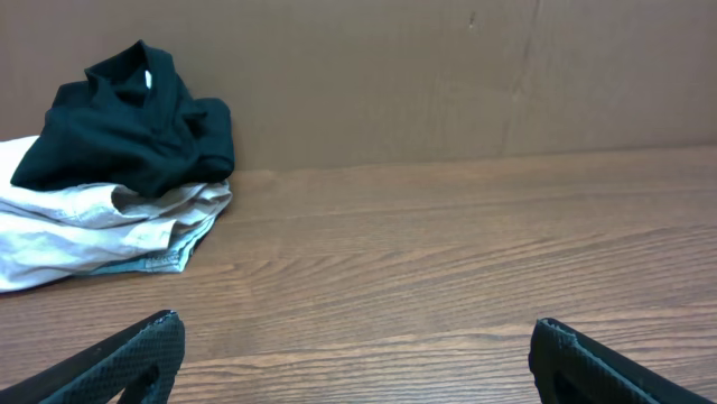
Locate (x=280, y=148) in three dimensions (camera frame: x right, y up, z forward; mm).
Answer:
(-130, 89, 599)

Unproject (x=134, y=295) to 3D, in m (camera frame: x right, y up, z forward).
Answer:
(-0.220, -0.091, 0.354)

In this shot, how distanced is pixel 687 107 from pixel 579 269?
53.4cm

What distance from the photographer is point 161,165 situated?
0.35m

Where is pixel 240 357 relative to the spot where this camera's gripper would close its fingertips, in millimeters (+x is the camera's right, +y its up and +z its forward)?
(-95, -91, 198)

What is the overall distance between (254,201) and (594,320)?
42.5 centimetres

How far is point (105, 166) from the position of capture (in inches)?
13.67

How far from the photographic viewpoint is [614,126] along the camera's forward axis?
2.198 ft

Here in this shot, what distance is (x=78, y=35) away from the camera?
47.5 centimetres

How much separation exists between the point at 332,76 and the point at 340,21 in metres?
0.08

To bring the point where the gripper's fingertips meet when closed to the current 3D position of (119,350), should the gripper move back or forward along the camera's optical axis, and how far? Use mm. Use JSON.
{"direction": "back", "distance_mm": 24}

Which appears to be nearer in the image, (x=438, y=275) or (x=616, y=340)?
(x=616, y=340)

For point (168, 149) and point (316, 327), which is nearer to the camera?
point (316, 327)

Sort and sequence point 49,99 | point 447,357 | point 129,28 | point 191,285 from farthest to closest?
point 49,99
point 129,28
point 191,285
point 447,357

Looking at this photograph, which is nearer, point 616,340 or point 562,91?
point 616,340

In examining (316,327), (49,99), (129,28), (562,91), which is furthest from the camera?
(562,91)

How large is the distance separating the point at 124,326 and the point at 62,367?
31.1 cm

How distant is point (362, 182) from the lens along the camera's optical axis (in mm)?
572

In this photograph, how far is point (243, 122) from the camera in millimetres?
567

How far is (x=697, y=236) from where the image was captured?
44.2cm

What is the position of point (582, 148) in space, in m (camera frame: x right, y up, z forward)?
(0.422, 0.103, 0.685)

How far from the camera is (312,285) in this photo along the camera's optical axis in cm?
36.7

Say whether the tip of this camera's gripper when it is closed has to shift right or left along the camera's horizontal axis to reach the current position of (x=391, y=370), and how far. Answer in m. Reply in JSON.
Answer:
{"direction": "right", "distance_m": 0.026}

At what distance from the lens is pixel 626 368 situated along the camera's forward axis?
0.07 m

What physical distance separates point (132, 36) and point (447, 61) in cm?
44.7

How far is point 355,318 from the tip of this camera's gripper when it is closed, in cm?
24.5

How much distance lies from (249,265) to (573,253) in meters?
0.36
